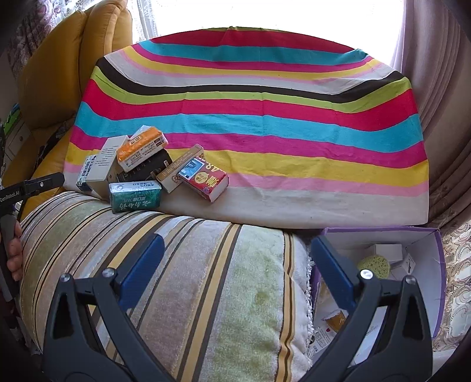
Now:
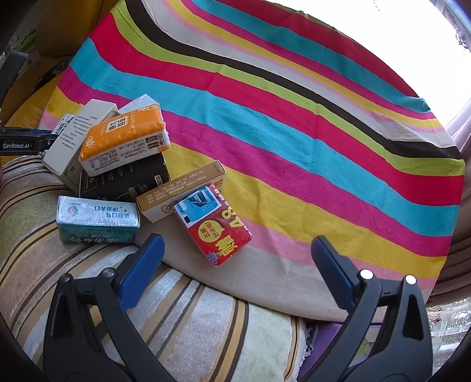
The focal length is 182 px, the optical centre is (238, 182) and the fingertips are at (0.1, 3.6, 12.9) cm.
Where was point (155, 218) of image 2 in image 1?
[169, 188]
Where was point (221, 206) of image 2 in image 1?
[204, 164]
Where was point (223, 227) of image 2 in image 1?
[208, 173]
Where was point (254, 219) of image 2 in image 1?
[230, 171]
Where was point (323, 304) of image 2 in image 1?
[302, 213]
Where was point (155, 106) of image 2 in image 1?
[153, 127]
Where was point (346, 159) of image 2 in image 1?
[293, 119]
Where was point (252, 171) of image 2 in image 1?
[222, 147]
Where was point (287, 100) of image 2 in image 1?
[237, 99]
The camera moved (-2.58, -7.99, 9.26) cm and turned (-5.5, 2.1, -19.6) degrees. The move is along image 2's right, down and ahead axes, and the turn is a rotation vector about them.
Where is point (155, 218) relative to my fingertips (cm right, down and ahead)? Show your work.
In image 1: (169, 188)
Lens distortion: too large to triangulate
Depth ≈ 14.3 cm
Right of the camera ≈ -7.2 cm
Down from the camera ≈ 3.1 cm
Offset = (right, down, depth) − fingertips = (-7.2, 3.1, 14.3) − (0.1, 3.6, 12.9) = (-7.3, -0.5, 1.4) cm
Between the fingers? no
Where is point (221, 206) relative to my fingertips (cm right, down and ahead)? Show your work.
In image 1: (204, 164)
Lens distortion: small
Corrected for the turn = (204, 164) rotated by (5.5, -2.1, 19.6) degrees = (208, 134)
Parallax in y = 134 − 206 = -72 px
Pixels from centre = 134 − 182 = -48 px
Depth = (focal length × move down − pixels from centre × move ahead) / parallax = (182 × (-7.99) − (-48) × 9.26) / (-72) = (-1454.18 − (-444.48)) / (-72) = -1009.7 / (-72) = 14.0 cm
Right of the camera = (x − centre x) × depth / focal length = (221 − 238) × 14.0 / 182 = -1.3 cm
Down from the camera = (y − centre y) × depth / focal length = (206 − 182) × 14.0 / 182 = 1.8 cm
Offset = (right, down, depth) − fingertips = (-1.3, 1.8, 14.0) − (0.1, 3.6, 12.9) = (-1.4, -1.8, 1.1) cm
Between the fingers? no
